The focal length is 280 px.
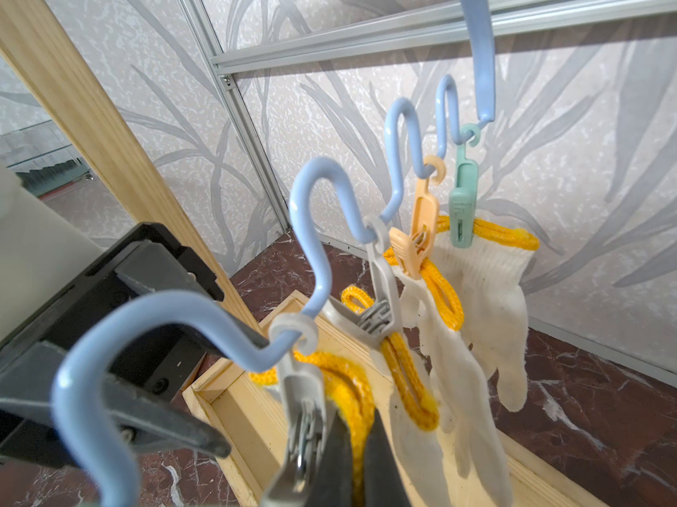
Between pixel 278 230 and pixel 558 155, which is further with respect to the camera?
pixel 278 230

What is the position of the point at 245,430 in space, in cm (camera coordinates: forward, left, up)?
(43.6, 13.8, -24.8)

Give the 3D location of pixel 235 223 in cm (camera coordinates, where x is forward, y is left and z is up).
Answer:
(76.4, 26.6, 7.3)

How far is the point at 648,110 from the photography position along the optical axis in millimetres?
245

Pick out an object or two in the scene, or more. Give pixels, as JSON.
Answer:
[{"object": "light-blue hanger", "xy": [323, 163]}, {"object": "grey clip", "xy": [301, 395]}]

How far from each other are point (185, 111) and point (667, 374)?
90.6cm

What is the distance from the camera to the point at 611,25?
232 millimetres

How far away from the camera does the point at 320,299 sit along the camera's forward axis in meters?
0.083

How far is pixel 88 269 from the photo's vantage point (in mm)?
147

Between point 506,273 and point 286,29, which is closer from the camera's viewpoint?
point 506,273

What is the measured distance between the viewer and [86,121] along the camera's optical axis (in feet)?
0.916

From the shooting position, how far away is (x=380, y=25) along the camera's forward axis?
32.9 cm

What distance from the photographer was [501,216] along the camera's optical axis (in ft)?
1.318

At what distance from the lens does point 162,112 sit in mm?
598

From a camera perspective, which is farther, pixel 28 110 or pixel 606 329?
pixel 28 110

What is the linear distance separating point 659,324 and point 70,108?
676mm

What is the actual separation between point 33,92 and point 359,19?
34.9cm

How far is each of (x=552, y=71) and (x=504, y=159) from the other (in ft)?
0.322
